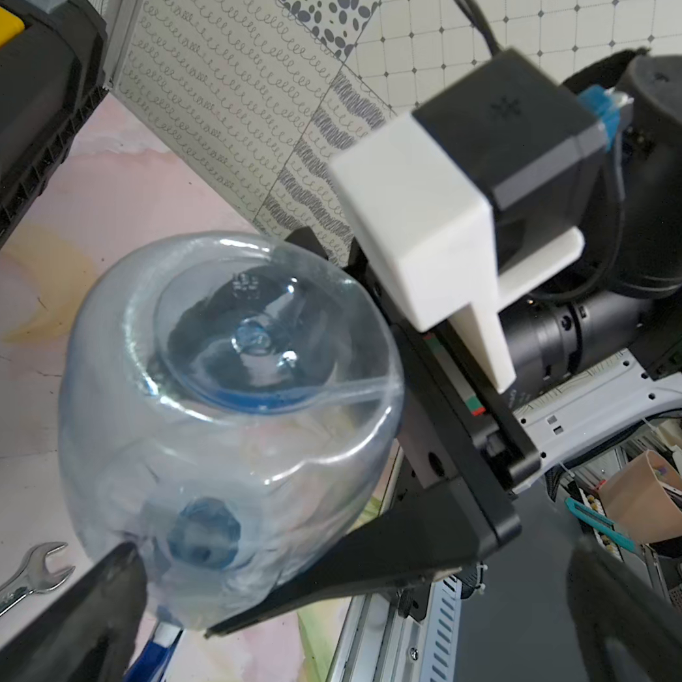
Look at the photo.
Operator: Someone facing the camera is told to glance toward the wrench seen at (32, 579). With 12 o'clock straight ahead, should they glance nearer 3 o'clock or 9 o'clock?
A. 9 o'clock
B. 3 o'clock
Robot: B.
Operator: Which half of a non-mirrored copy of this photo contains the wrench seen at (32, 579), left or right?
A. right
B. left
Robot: B.
